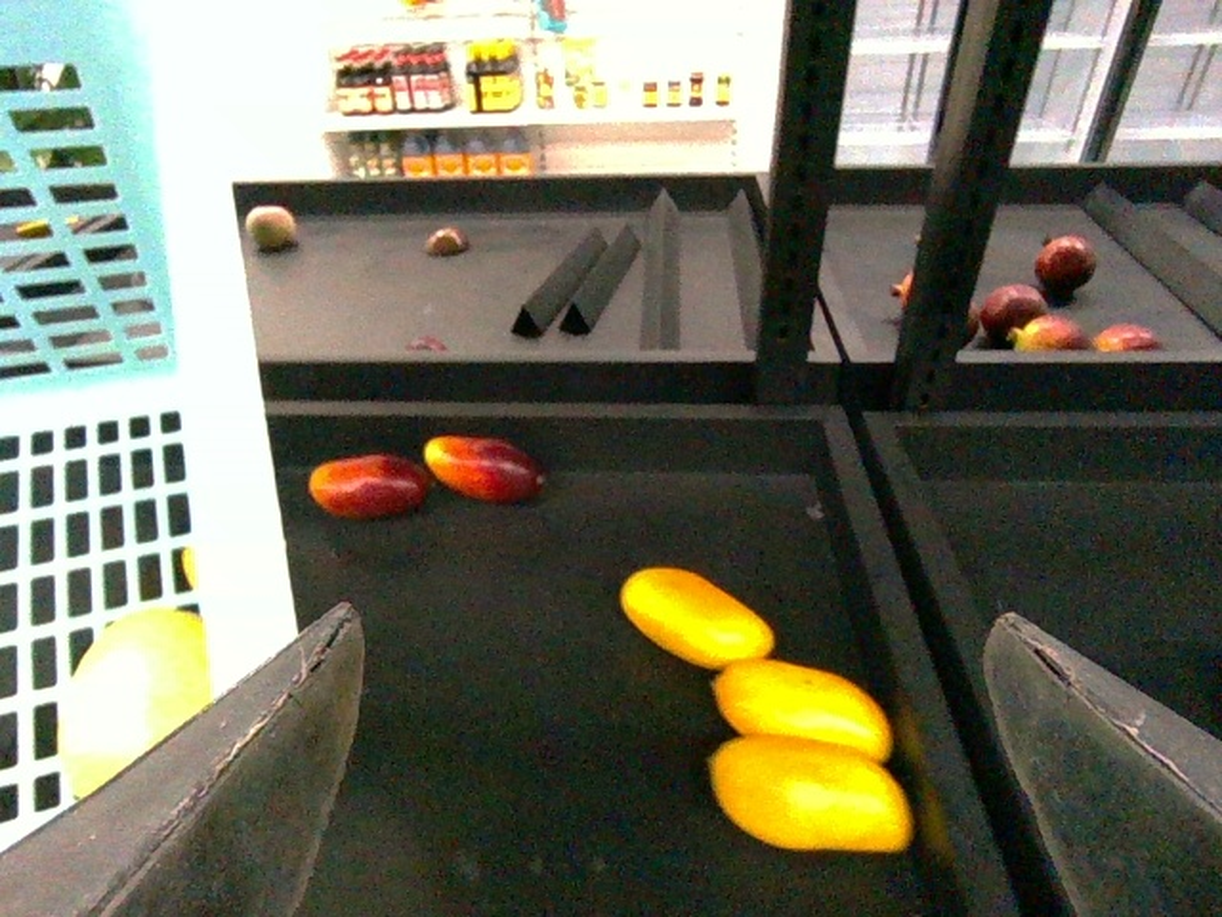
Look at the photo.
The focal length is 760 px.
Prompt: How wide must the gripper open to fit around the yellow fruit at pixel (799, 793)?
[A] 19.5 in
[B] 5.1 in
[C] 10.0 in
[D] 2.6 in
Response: [D] 2.6 in

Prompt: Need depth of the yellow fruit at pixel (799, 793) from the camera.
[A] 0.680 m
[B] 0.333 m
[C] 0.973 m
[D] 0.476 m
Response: [D] 0.476 m

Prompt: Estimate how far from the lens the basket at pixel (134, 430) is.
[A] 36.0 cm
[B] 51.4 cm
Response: [A] 36.0 cm

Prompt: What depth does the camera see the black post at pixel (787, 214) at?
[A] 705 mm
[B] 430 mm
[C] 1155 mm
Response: [A] 705 mm

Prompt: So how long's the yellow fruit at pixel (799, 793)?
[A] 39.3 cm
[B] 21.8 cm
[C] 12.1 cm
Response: [C] 12.1 cm

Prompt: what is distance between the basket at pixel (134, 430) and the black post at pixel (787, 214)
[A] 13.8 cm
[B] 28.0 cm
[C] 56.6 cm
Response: [C] 56.6 cm

